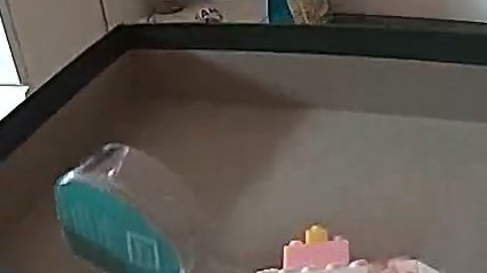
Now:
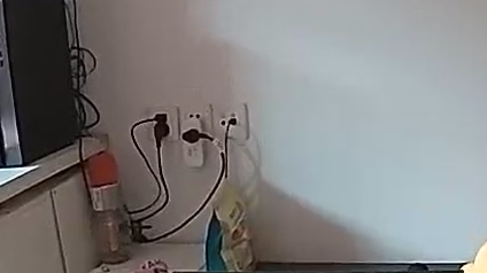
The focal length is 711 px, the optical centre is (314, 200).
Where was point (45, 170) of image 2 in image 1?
out of view
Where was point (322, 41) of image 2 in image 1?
out of view
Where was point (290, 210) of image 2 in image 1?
out of view
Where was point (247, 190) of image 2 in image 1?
out of view
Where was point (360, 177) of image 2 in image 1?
out of view
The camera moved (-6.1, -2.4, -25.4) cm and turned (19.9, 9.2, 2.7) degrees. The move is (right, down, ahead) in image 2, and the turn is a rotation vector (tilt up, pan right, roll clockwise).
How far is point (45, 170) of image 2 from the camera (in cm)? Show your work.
Same point in image 1: out of view, so can't triangulate
Depth ≈ 144.2 cm
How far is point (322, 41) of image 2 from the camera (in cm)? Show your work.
Same point in image 1: out of view, so can't triangulate
Depth ≈ 158.8 cm
